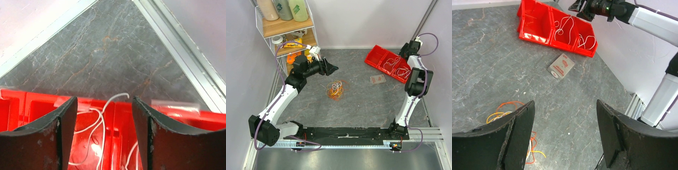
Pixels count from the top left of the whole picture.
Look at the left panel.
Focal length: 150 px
depth of the metal rail at <175, 41> = 26.2 cm
the metal rail at <175, 41> lateral side = Right
